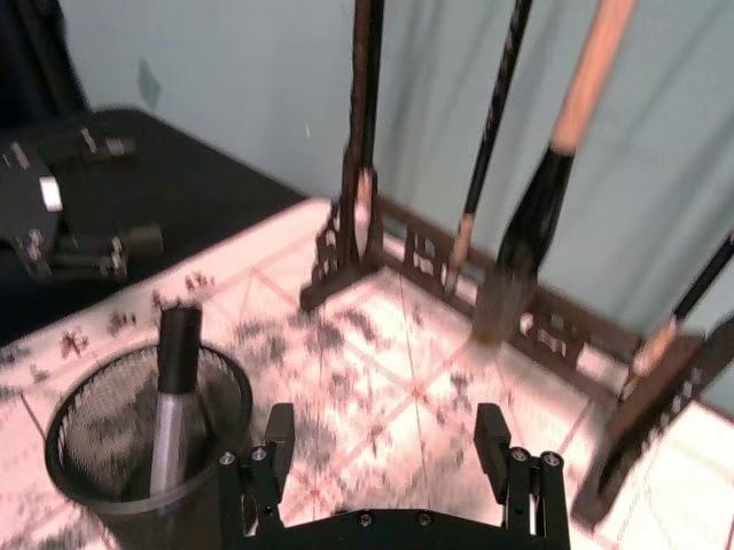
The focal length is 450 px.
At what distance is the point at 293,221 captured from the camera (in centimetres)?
54.7

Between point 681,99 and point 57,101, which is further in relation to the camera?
point 57,101

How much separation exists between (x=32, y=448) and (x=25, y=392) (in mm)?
57

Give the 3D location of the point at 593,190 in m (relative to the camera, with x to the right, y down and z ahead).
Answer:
(0.214, -0.079, 0.419)

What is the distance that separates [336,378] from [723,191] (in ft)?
1.14

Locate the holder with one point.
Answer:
[145,441]

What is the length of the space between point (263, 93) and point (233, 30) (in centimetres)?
7.8

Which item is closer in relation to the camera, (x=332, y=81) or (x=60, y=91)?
(x=332, y=81)

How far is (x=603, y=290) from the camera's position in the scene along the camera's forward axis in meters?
0.47

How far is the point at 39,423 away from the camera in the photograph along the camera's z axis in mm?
330

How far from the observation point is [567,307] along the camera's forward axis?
1.195 ft

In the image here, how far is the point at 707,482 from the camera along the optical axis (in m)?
0.32

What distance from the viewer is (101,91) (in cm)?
81.6

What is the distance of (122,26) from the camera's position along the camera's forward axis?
2.190ft

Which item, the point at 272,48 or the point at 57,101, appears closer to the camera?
the point at 272,48

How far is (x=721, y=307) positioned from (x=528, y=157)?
0.21 meters

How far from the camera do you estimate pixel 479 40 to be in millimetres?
401

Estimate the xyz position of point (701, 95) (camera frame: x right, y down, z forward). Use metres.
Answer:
(0.253, -0.135, 0.336)
